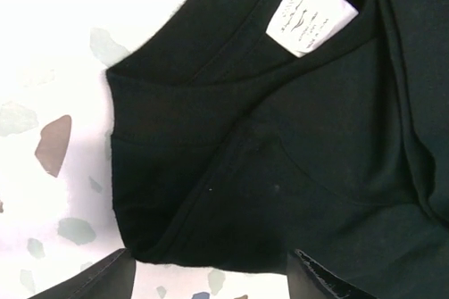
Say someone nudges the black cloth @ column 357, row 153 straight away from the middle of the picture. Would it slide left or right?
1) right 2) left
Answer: 1
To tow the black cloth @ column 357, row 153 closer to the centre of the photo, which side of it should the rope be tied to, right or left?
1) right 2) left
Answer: 2
